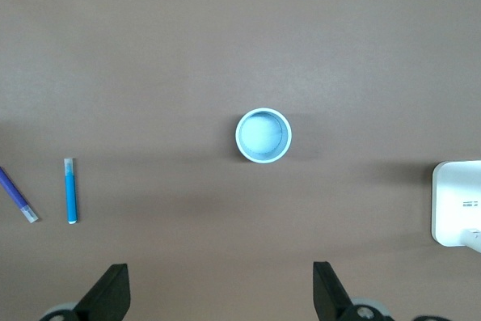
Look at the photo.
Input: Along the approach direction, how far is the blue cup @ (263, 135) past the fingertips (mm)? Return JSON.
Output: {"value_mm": 434}
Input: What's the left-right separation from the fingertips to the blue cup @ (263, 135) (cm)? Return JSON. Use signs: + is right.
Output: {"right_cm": 5.6}
